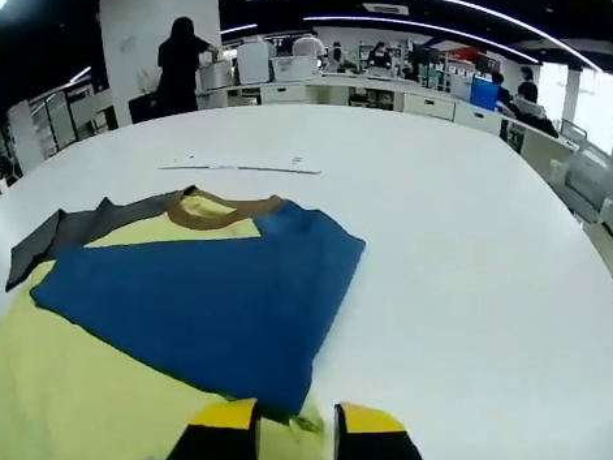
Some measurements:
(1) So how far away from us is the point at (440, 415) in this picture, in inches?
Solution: 4.3 inches
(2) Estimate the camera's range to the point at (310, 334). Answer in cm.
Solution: 14.9 centimetres
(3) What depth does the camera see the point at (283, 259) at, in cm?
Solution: 20.6 centimetres
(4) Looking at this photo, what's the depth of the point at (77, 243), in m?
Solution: 0.252 metres
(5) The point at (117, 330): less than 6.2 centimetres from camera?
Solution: nope
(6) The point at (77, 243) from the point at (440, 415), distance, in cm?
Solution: 39.2 centimetres
